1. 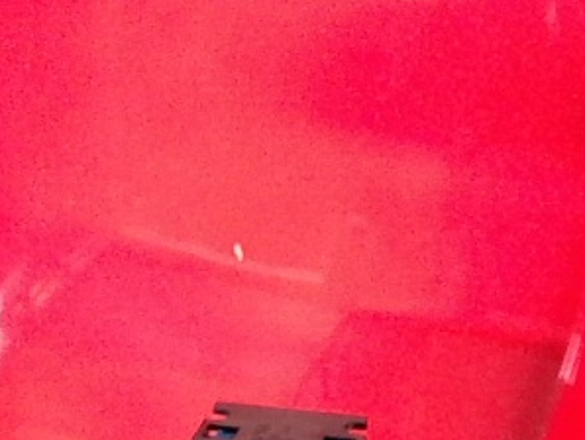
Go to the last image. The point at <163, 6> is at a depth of 212 millimeters.
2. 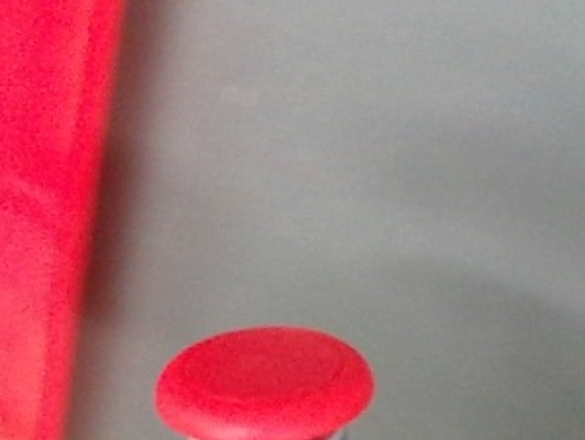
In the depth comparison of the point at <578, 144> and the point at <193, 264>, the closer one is the point at <578, 144>.
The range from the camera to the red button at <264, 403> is 119 millimeters.
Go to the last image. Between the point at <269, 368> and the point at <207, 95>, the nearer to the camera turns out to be the point at <269, 368>.
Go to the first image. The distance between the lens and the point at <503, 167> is 205 millimeters.
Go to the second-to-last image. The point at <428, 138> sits 207 millimeters from the camera.
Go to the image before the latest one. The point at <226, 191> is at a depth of 230 millimeters.
